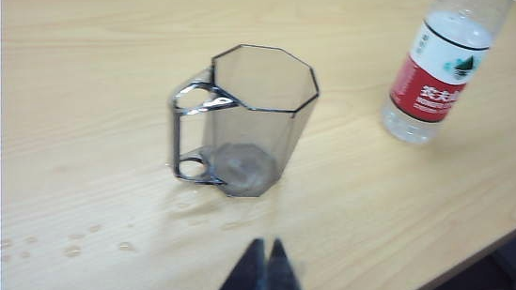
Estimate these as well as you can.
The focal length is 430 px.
Question: From the camera's angle, does the mug @ 264,91 head right if it's pushed away from the bottle @ 464,19?
Answer: no

Question: A point one quarter of the way from the bottle @ 464,19 toward the mug @ 264,91 lies on which side of the bottle @ 464,19, right or left?
Answer: left

Question: If paint floods the photo upward from the bottom, does the bottle @ 464,19 stay clear of it longer than the mug @ 264,91?
Answer: yes

